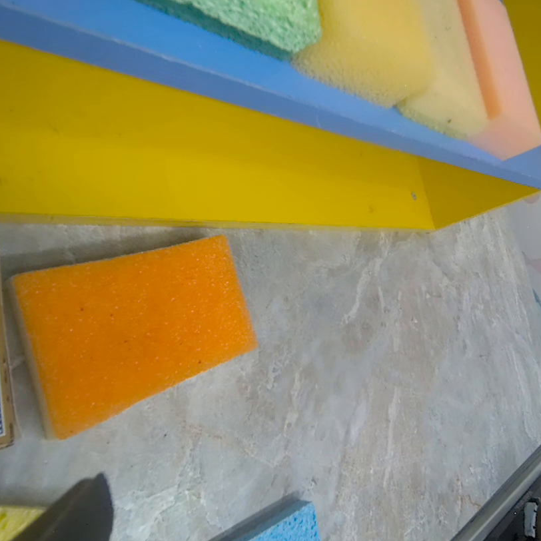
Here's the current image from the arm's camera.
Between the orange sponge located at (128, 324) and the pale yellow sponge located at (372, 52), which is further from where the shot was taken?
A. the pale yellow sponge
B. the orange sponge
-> B.
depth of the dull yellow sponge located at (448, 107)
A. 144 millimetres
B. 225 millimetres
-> B.
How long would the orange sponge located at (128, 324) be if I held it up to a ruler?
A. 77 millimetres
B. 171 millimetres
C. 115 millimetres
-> C.
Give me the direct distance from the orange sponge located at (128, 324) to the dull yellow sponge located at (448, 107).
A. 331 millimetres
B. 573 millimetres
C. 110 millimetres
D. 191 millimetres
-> D.
